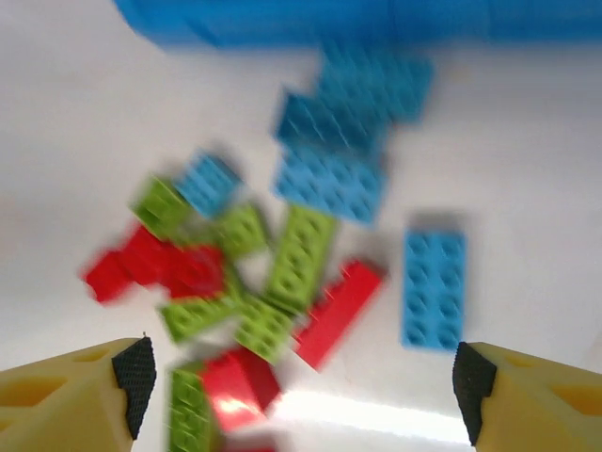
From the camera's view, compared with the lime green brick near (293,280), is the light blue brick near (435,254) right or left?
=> right
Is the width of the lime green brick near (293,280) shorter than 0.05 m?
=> Yes.
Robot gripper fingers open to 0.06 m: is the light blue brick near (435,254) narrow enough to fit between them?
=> Yes.
